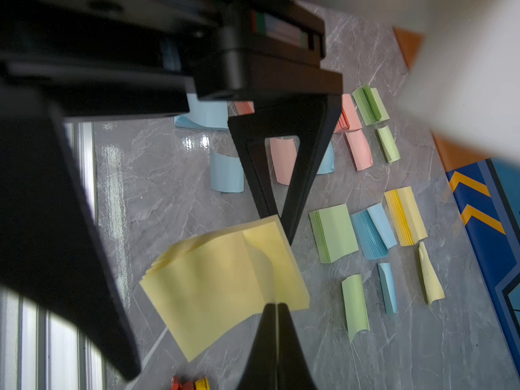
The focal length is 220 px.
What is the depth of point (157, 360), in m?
0.238
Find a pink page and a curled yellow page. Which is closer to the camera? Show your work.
Pink page: pixel (357, 141), depth ≈ 45.1 cm
Curled yellow page: pixel (227, 271), depth ≈ 11.6 cm
Depths: 11.6 < 45.1
Closer: curled yellow page
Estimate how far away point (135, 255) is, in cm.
25.4
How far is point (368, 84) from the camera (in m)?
0.470
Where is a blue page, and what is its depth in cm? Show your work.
Location: (225, 169)
Edge pixels: (227, 156), (227, 192)
Span in the image = 192 - 156 = 36 px
Real span ≈ 5.2 cm
Distance = focal length × real span / span in the image = 220 × 5.2 / 36 = 31.8 cm
